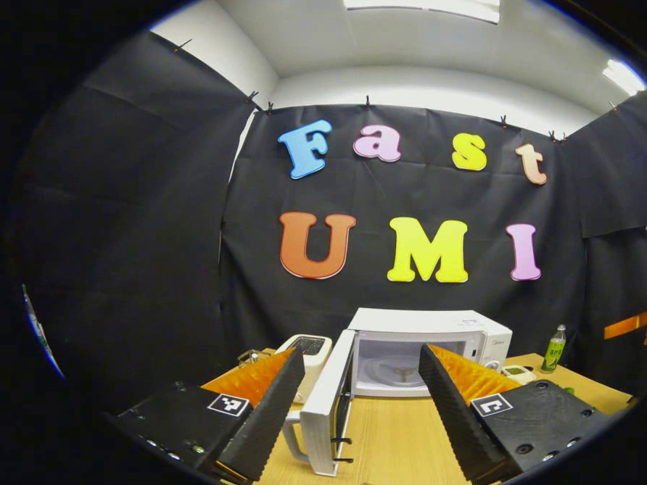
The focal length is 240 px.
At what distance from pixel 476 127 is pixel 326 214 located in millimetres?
907

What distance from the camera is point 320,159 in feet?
3.194

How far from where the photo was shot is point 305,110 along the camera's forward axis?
1.033 metres

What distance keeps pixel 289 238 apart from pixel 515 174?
1.062 m

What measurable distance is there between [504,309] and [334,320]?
69.0cm

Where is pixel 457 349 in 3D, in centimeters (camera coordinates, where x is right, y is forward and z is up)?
(29.3, 41.0, -27.9)

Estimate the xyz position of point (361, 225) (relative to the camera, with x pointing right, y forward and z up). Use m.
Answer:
(0.147, 0.893, 0.078)

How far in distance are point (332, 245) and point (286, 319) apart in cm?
37.4

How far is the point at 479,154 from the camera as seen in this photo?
0.829m

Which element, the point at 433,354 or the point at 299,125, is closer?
the point at 433,354

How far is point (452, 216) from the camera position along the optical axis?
0.822 metres

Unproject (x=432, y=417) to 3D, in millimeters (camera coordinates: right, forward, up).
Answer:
(215, 327, -445)

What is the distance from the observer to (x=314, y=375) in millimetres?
416

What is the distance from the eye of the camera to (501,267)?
2.323ft

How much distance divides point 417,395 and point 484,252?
665 mm

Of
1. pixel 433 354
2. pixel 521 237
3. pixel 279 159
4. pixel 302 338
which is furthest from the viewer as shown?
pixel 279 159

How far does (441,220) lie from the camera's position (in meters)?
0.831

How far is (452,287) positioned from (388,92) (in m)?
1.182

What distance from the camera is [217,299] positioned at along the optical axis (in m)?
0.845

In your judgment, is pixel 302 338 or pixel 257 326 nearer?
pixel 302 338

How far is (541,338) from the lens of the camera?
585 millimetres

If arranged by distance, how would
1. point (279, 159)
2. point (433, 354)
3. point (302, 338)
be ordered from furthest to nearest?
point (279, 159) > point (302, 338) > point (433, 354)

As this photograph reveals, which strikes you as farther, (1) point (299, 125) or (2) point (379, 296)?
(1) point (299, 125)
